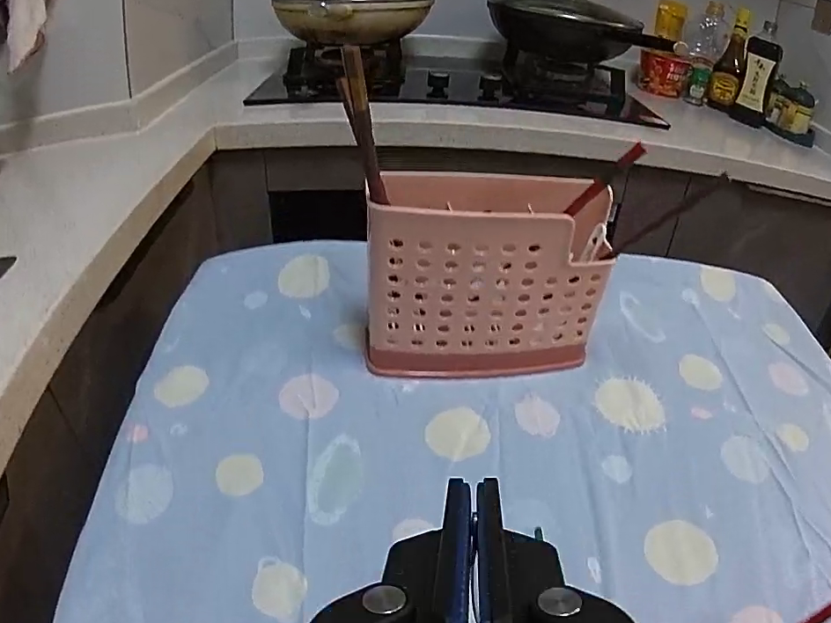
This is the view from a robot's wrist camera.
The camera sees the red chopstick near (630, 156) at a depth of 314 mm.
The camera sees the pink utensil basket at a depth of 380 mm.
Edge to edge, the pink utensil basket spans 179 mm.
